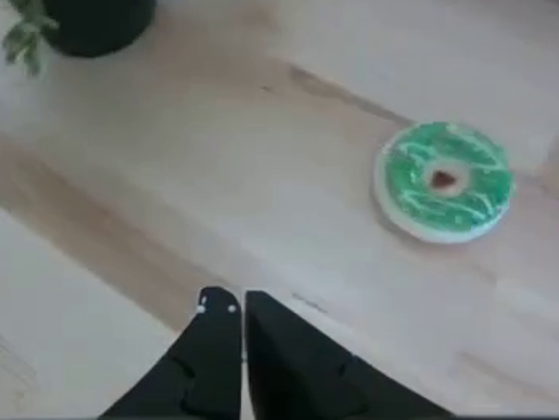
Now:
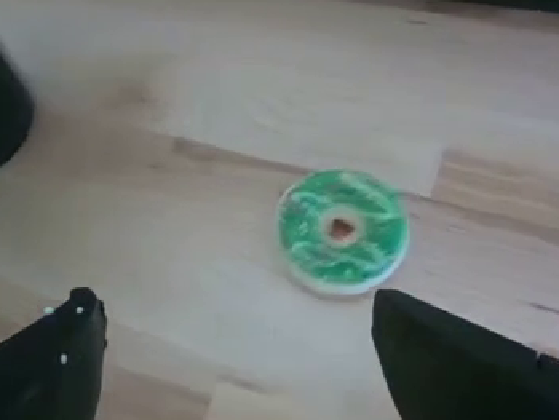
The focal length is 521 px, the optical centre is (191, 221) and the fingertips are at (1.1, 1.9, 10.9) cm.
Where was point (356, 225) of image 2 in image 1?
[460, 178]
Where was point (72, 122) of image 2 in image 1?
[191, 29]
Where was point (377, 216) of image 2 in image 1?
[486, 167]
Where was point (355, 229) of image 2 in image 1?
[458, 181]
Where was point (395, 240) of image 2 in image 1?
[502, 194]
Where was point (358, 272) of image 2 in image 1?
[468, 218]
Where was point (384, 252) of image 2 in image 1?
[493, 204]
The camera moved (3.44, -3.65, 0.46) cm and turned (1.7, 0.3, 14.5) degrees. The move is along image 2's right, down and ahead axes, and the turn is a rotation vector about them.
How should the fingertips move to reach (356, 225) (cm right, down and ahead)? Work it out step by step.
Match in image 1: (460, 178)
Lens distortion: small
Without the rotation = (460, 178) rotated by (-1.7, -0.3, -14.5) degrees = (438, 128)
Shift in y = 128 - 225 = -97 px
Pixels from centre = 128 - 221 = -93 px
Depth = (focal length · move down - pixels from centre · move ahead) / shift = (521 · (-3.65) - (-93) · 0.46) / (-97) = (-1901.65 - (-42.78)) / (-97) = -1858.87 / (-97) = 19.2 cm
Right of the camera = (x - centre x) · depth / focal length = (356 - 191) · 19.2 / 521 = 6.1 cm
Down from the camera = (y - centre y) · depth / focal length = (225 - 221) · 19.2 / 521 = 0.1 cm
Offset = (right, down, depth) - fingertips = (6.1, 0.1, 19.2) - (1.1, 1.9, 10.9) = (5.0, -1.8, 8.3) cm
Would closing now pinch that exact spot? no
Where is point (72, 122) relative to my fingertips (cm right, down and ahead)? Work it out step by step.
Match in image 1: (191, 29)
Lens distortion: small
Without the rotation = (191, 29) rotated by (-1.7, -0.3, -14.5) degrees = (143, 53)
Shift in x = 143 - 72 = 71 px
Pixels from centre = 143 - 191 = -48 px
Depth = (focal length · move right - pixels from centre · move ahead) / shift = (521 · 3.44 - (-48) · 0.46) / 71 = (1792.24 - (-22.08)) / 71 = 1814.32 / 71 = 25.6 cm
Right of the camera = (x - centre x) · depth / focal length = (72 - 191) · 25.6 / 521 = -5.8 cm
Down from the camera = (y - centre y) · depth / focal length = (122 - 221) · 25.6 / 521 = -4.9 cm
Offset = (right, down, depth) - fingertips = (-5.8, -4.9, 25.6) - (1.1, 1.9, 10.9) = (-6.9, -6.8, 14.7) cm
Would closing now pinch that exact spot? no
